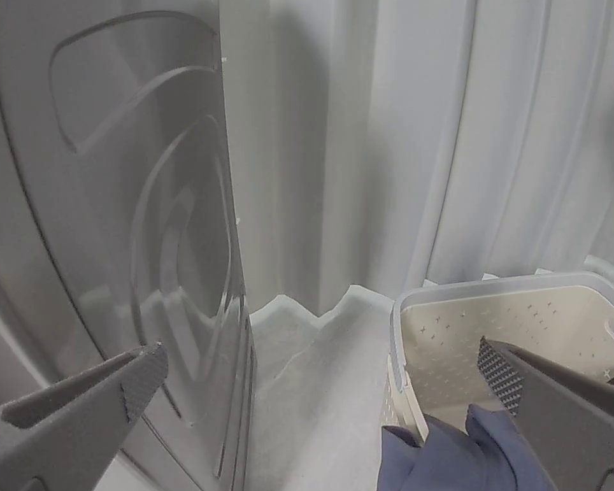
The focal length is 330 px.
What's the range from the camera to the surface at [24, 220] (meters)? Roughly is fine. 0.09 m
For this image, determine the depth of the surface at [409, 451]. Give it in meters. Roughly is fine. 0.28 m
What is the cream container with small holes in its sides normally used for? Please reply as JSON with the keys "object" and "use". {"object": "basket", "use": "holding and carrying things such as laundry"}
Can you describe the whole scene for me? A grey machine-like appliance with curved, embossed panels stands on the left, and a cream basket with a grey rim and some blue fabric is on the right. Behind them hangs a pale, pleated curtain that reaches down to a light floor. Two grey gripper fingers with textured tips reach in from the lower corners.
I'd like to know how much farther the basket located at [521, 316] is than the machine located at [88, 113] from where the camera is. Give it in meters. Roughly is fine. 0.36 m
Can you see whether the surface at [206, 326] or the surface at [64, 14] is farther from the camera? the surface at [206, 326]
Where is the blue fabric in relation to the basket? The blue fabric is at the near side of the basket, partly inside it.
